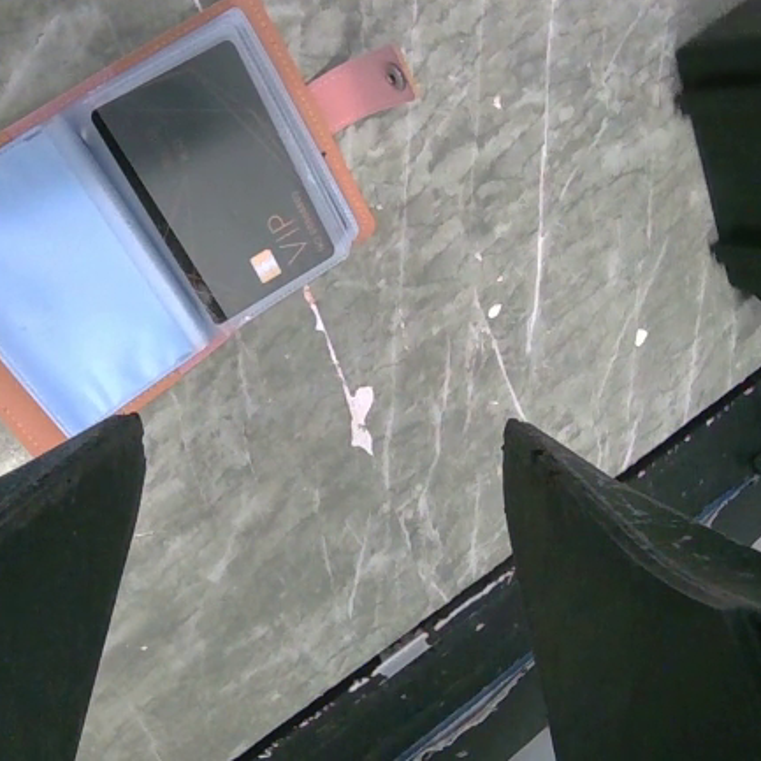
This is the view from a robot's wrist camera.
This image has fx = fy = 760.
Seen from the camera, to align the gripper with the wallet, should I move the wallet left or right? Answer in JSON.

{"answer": "right"}

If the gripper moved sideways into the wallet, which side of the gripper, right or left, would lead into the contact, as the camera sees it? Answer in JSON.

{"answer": "left"}

